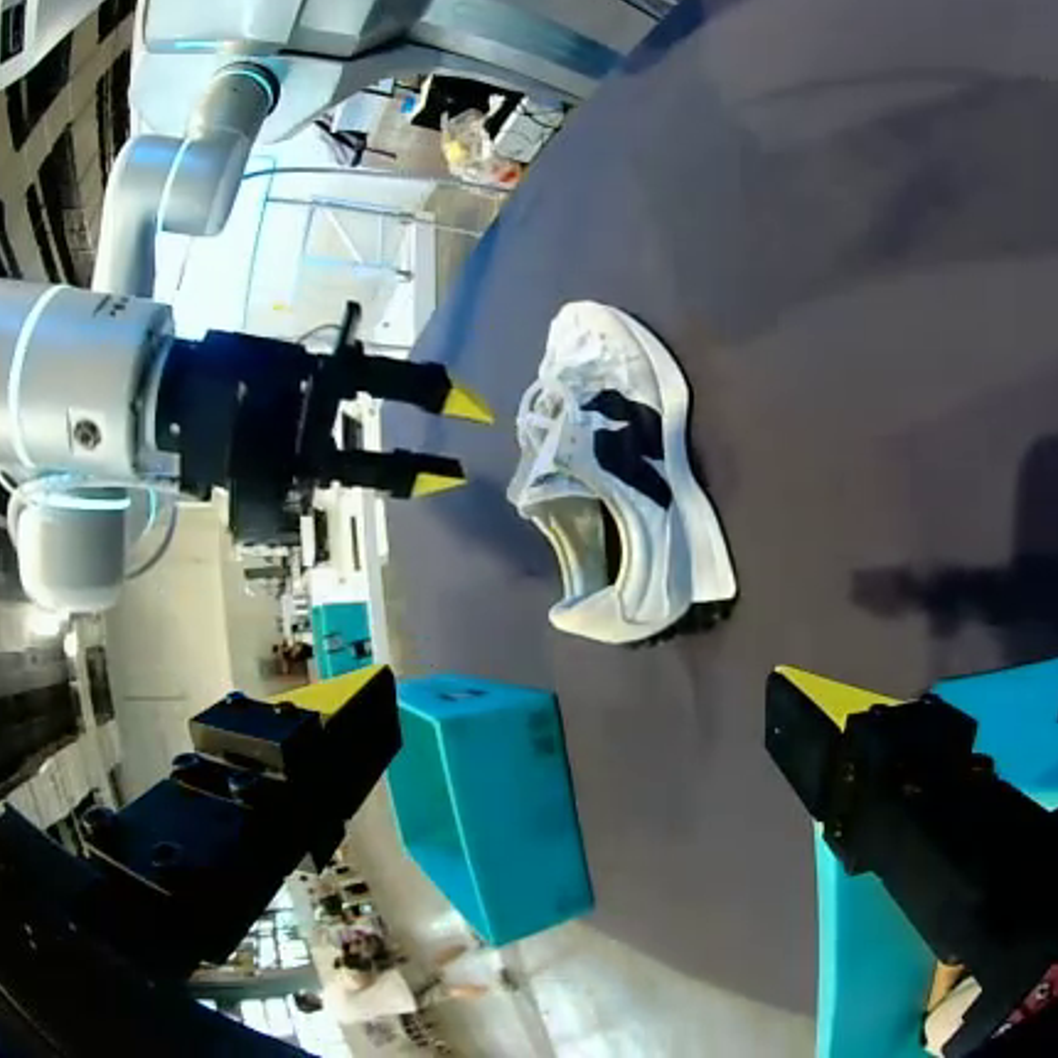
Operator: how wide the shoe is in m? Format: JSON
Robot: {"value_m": 0.132}
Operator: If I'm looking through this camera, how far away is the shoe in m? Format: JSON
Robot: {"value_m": 0.332}
